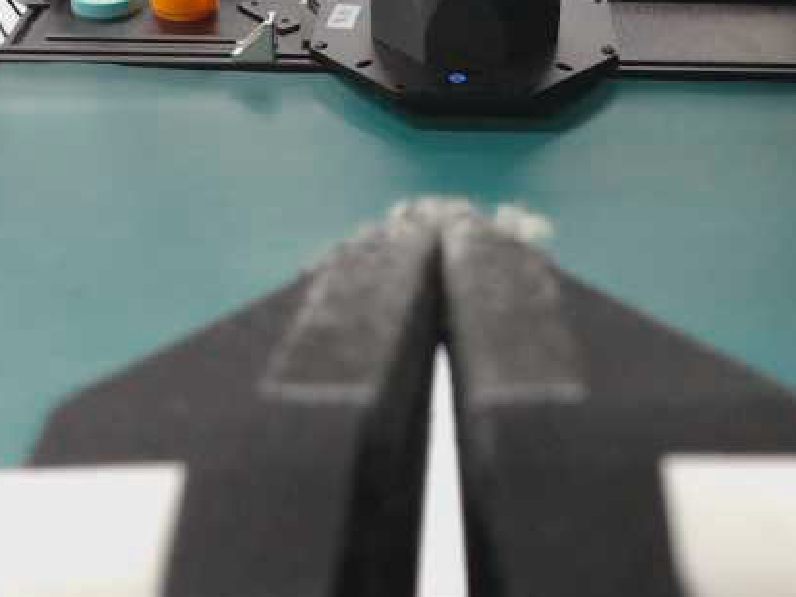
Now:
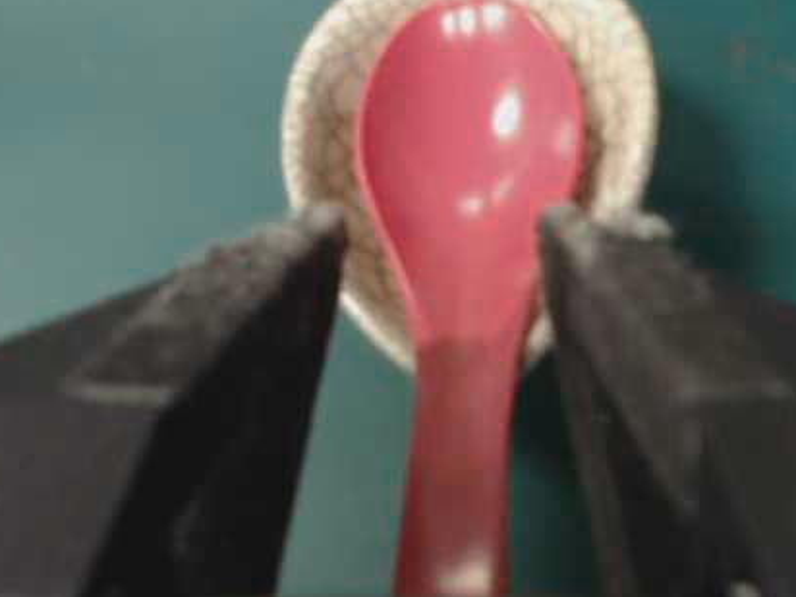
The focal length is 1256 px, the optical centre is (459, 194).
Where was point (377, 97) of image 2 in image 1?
out of view
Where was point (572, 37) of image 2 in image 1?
out of view
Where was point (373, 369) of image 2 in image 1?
out of view
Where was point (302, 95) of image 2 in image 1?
out of view
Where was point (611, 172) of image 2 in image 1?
out of view
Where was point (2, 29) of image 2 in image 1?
out of view
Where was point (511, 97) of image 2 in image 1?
out of view
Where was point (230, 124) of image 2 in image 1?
out of view
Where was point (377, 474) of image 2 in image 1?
out of view
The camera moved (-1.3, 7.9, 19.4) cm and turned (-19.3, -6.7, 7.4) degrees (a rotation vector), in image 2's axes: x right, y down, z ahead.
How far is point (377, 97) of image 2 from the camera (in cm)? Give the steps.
Same point in image 1: out of view, so can't triangulate
Depth ~ 21.3 cm
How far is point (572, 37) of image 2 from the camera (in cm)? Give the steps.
Same point in image 1: out of view, so can't triangulate
Depth ~ 21.6 cm
